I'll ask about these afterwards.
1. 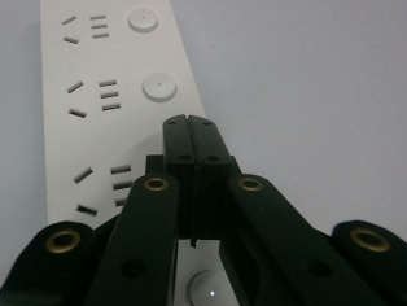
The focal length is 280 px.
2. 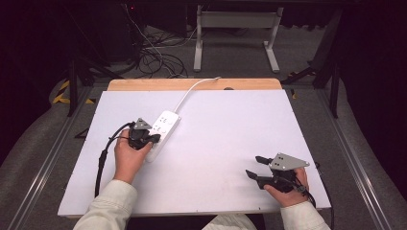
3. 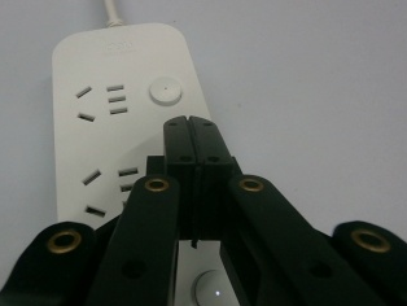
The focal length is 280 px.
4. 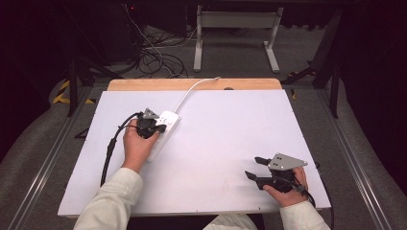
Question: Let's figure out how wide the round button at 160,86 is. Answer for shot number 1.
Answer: About 1.4 centimetres, judging by the image.

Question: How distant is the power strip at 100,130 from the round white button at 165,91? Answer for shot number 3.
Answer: 3.4 centimetres

